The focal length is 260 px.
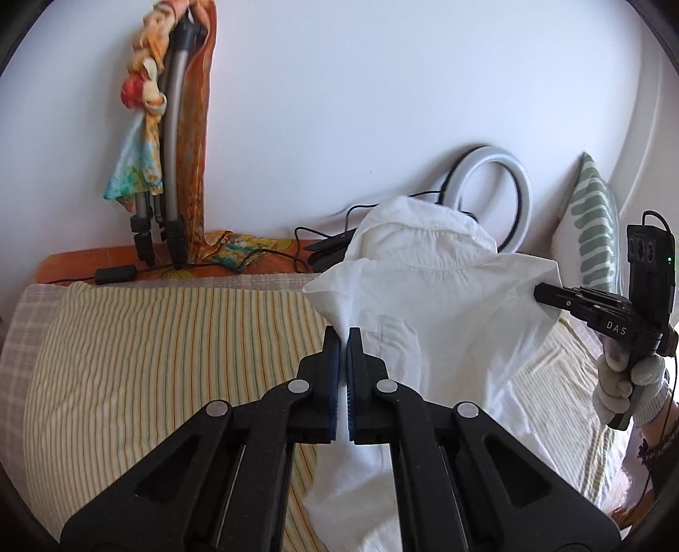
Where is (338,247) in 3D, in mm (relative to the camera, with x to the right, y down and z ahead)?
(-1, -35, 374)

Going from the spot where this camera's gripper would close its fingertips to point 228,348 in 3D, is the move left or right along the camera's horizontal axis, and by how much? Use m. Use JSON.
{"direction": "left", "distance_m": 0.107}

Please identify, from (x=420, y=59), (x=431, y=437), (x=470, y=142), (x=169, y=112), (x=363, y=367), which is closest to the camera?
(x=431, y=437)

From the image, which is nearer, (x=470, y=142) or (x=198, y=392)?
(x=198, y=392)

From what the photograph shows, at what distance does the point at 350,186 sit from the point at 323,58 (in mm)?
195

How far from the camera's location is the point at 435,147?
1.220ft

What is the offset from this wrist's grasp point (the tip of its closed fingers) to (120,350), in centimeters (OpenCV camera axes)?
(-22.4, 4.6, 5.9)

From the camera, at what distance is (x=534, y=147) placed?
16.67 inches

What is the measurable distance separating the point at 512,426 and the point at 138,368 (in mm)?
429

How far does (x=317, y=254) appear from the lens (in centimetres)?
37.2

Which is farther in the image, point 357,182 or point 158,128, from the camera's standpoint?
point 357,182

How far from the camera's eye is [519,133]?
389 millimetres

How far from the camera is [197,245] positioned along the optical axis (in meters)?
0.315

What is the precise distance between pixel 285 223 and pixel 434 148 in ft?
0.882

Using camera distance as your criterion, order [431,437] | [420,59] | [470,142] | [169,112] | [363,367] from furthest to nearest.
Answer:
[470,142], [420,59], [169,112], [363,367], [431,437]

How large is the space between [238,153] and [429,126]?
28.5 cm

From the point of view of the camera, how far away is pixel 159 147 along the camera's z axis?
0.198 metres

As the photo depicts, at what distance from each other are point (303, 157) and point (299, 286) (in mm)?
174

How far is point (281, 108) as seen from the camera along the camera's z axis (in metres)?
0.276

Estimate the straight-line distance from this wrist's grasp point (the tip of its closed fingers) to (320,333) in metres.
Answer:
0.149

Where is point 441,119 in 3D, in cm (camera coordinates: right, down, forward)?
(16.4, -24.2, 34.0)

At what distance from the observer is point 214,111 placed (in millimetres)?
248

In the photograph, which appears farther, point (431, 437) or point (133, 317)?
point (133, 317)

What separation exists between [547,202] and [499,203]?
0.263 m

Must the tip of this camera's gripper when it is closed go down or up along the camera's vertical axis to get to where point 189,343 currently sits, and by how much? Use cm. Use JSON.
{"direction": "down", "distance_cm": 3.7}

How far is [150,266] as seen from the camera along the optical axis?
0.923 feet

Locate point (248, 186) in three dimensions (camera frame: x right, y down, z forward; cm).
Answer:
(-12.4, -11.8, 33.1)
